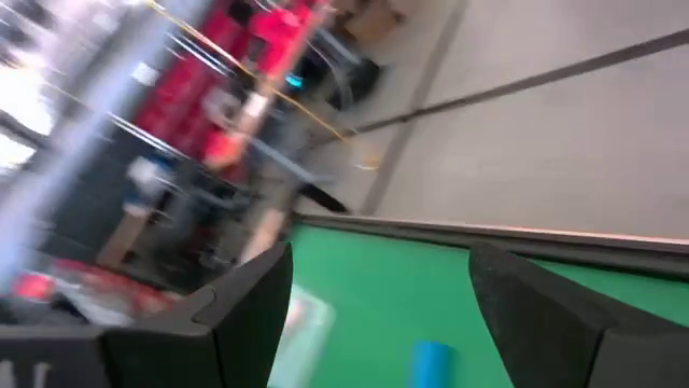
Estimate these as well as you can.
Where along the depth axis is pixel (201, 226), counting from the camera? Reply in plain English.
The depth of pixel (201, 226) is 370 centimetres.

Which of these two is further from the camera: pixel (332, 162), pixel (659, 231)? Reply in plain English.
Of the pair pixel (332, 162) and pixel (659, 231), the one farther out is pixel (332, 162).

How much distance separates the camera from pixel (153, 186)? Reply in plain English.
The depth at pixel (153, 186) is 362 centimetres.

